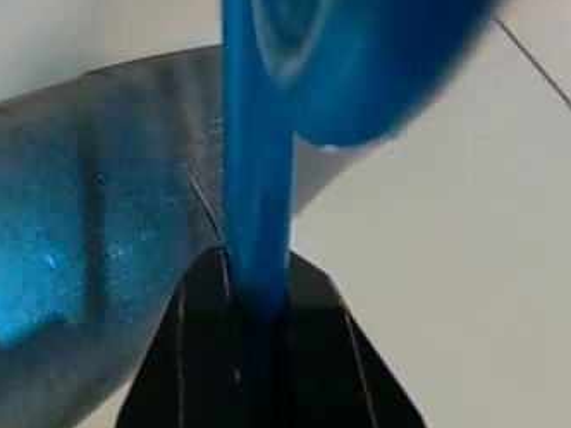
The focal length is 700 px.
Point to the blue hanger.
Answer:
(255, 102)

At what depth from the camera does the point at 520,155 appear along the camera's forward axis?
0.711m

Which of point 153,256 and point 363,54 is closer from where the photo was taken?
point 363,54

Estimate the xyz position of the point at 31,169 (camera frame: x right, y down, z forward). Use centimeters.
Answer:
(-5.3, -0.9, 14.1)

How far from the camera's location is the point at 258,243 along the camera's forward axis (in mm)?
83

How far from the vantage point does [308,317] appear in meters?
0.086

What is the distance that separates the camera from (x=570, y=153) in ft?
2.305

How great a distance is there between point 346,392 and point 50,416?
3.51 inches

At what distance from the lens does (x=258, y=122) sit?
8.0 centimetres

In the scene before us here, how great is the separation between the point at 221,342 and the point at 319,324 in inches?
0.53

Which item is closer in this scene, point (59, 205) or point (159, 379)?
point (159, 379)

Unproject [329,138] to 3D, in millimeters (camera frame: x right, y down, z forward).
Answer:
(5, -8, 77)

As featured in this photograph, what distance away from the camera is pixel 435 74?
0.244ft

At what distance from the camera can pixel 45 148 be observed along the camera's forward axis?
5.70 inches

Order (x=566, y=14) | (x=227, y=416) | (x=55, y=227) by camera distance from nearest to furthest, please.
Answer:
(x=227, y=416) < (x=55, y=227) < (x=566, y=14)

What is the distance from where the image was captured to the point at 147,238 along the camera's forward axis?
0.149 meters

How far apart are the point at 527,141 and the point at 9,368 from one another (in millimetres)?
647

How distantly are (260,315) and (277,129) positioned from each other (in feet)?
0.076
